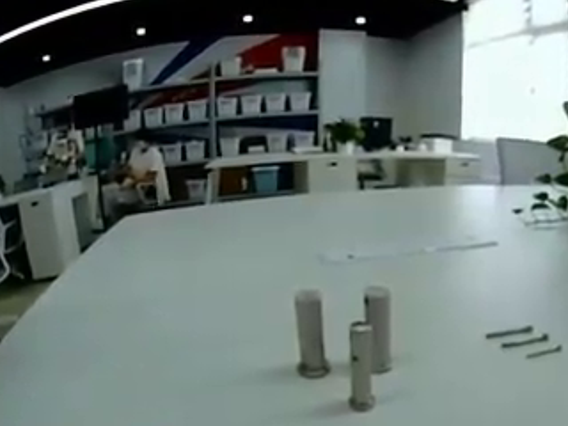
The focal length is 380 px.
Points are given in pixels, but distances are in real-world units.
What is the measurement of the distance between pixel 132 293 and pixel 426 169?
11.719ft

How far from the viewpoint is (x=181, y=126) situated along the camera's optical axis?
5.207 metres

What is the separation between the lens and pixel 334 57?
216.58 inches

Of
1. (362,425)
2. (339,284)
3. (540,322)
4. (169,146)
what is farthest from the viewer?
(169,146)

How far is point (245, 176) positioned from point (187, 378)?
4.913 metres

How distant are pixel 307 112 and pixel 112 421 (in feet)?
17.798

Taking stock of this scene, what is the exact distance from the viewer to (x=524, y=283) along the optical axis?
1.286ft

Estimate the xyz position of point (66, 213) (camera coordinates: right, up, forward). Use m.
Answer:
(-2.027, 0.077, 3.070)

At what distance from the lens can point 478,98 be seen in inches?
154.12

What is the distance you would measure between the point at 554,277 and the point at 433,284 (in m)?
0.180

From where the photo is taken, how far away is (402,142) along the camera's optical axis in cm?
408.4

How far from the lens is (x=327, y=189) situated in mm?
3010

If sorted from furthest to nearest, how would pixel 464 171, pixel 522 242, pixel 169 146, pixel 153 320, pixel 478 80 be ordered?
pixel 169 146 > pixel 478 80 > pixel 464 171 > pixel 522 242 > pixel 153 320

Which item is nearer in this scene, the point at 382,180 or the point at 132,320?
the point at 132,320

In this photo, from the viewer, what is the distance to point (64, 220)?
3004 mm

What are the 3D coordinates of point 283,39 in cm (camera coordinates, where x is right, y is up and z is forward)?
(-13.5, 274.1, 554.3)

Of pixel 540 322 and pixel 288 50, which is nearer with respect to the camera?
pixel 540 322

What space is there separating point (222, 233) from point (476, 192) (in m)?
0.814

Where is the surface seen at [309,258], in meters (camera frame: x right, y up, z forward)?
(0.037, -0.065, 0.543)

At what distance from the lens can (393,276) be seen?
45.3 centimetres

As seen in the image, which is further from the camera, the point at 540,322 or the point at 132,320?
the point at 132,320

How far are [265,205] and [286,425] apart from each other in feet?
2.635

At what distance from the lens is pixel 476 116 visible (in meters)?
3.961
